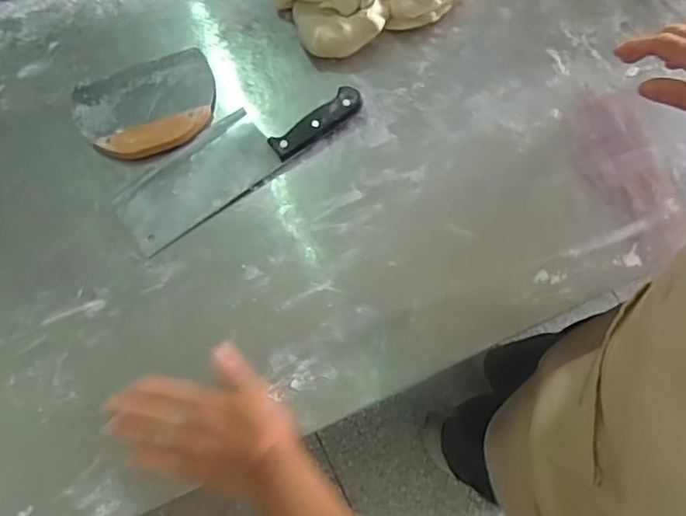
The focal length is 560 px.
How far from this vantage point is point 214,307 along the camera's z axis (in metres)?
0.56

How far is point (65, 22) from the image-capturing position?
64.1cm

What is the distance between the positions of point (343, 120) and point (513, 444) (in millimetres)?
410

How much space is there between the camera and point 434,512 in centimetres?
120.7

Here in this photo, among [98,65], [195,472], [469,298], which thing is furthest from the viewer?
[98,65]

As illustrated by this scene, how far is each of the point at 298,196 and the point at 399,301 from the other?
0.15 m

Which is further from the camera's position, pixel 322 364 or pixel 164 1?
pixel 164 1

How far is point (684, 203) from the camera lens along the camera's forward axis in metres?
0.58

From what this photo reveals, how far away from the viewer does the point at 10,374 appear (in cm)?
56.3

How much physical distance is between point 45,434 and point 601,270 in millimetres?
584

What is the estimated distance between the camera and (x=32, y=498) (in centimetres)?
53.6

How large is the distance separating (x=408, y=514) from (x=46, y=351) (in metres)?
0.90

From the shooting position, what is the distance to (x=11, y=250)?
1.916 feet

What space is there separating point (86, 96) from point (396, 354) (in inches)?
17.29

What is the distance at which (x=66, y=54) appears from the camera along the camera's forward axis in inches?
24.87

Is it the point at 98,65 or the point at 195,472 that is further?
the point at 98,65

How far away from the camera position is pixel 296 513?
0.43 meters

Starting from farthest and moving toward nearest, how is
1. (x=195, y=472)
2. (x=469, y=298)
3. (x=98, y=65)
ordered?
(x=98, y=65) > (x=469, y=298) > (x=195, y=472)

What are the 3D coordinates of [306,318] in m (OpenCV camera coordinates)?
(-0.037, 0.061, 0.563)

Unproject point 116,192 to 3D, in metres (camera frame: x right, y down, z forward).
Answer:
(-0.242, -0.070, 0.593)

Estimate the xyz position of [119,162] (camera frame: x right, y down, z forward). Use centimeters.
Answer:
(-24.1, -10.2, 59.9)

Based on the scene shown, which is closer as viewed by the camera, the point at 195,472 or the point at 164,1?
the point at 195,472

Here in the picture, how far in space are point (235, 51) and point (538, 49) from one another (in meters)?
0.34
